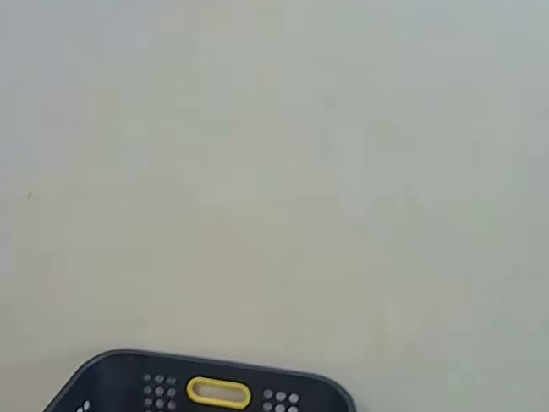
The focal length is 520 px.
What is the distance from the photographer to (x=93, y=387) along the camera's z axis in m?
0.753

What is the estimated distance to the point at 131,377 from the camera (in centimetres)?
80.1

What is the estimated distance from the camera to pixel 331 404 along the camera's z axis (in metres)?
0.709

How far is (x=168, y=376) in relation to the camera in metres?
0.796
